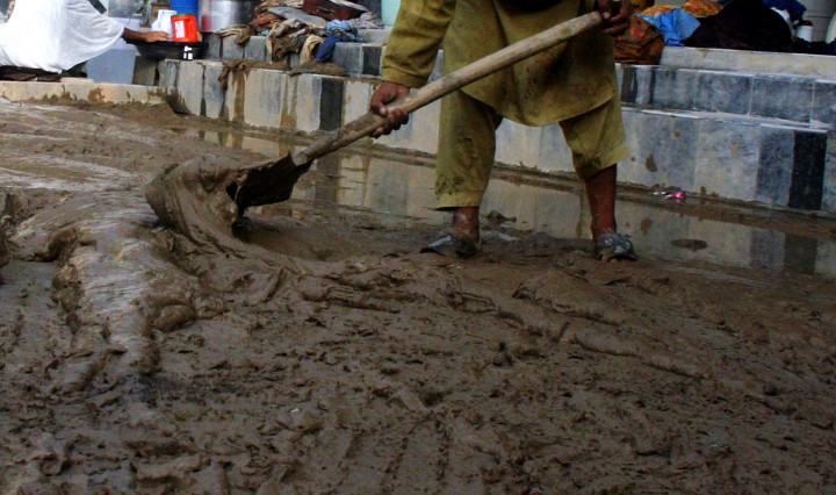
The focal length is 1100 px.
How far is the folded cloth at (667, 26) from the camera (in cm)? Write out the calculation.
Endpoints: (640, 18), (697, 18)
Actual size: about 35.8 cm
Size in pixels = 697 - 640 = 57 px
Depth = focal length * actual size / size in pixels = 1100 * 35.8 / 57 = 690.9 cm
